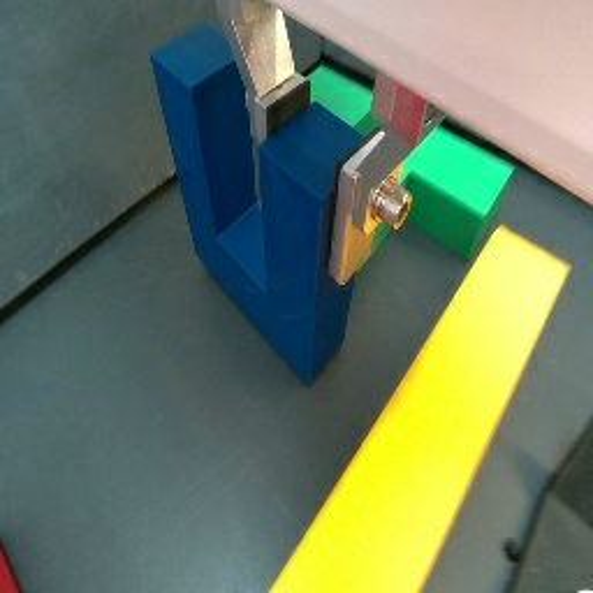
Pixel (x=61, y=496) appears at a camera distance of 17 cm.
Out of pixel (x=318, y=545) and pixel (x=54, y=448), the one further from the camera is pixel (x=54, y=448).
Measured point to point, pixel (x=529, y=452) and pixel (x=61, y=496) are 23 cm apart.
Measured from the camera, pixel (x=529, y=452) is 18 cm away.
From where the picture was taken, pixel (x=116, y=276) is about 24 cm away.
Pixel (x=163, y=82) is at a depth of 17 cm.
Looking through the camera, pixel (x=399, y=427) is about 15 cm away.
